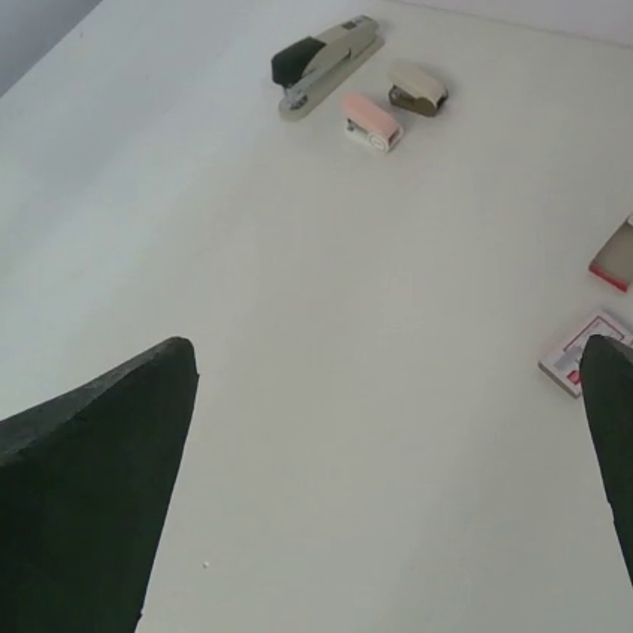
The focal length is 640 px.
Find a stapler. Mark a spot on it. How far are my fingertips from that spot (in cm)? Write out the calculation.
Where the fingertips would meet: at (387, 349), depth ≈ 14.9 cm
Stapler: at (321, 58), depth ≈ 68.7 cm
Forward = object depth − fingertip depth = 68.7 − 14.9 = 53.8 cm
Right of the fingertips ≈ -7.7 cm
Down from the fingertips ≈ -24.9 cm
Distance = √(forward² + right² + down²) = √(53.8² + (-7.7)² + (-24.9)²) = 59.8 cm
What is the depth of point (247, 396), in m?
0.540
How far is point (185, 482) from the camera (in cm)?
50.9
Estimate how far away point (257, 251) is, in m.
0.618
